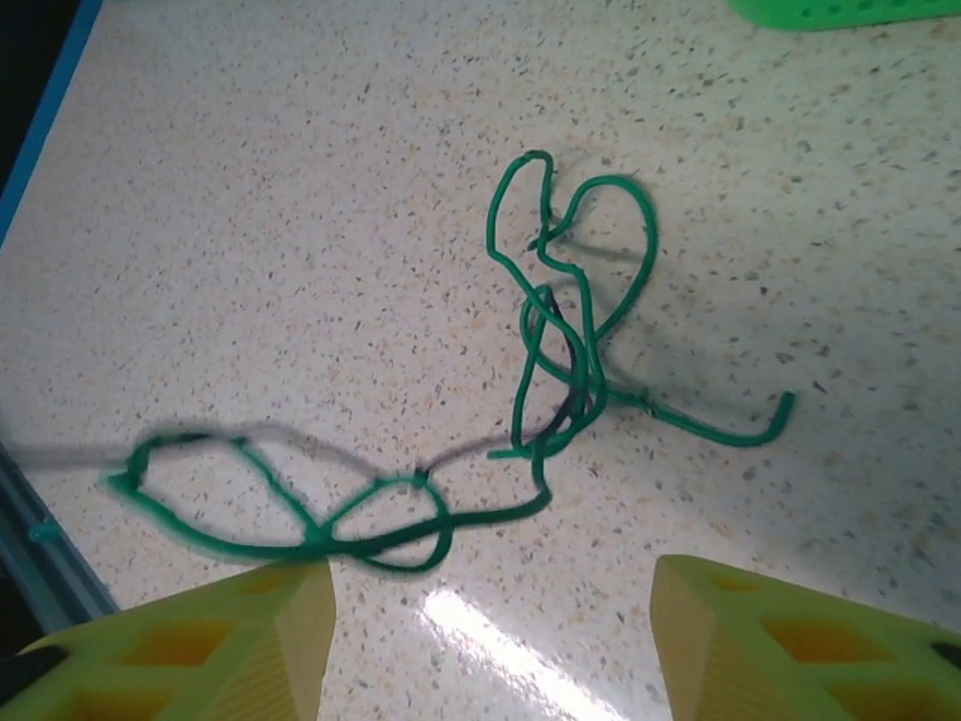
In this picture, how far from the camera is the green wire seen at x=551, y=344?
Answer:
205 mm
